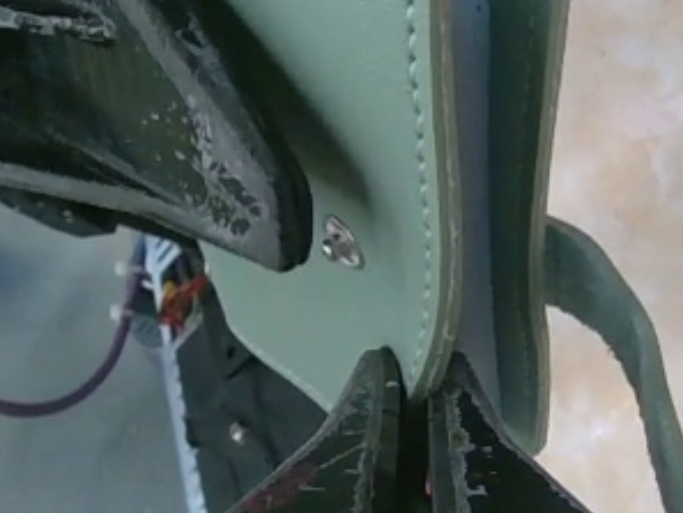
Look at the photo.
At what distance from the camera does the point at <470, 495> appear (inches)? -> The point at <470, 495> sits about 3.6 inches away.
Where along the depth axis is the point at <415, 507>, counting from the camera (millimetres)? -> About 108 millimetres from the camera.
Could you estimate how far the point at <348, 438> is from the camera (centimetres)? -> It's 10.7 centimetres away.
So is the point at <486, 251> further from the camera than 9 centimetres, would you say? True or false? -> True.
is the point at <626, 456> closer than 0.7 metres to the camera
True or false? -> True.
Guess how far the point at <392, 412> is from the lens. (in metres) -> That's 0.117 metres.
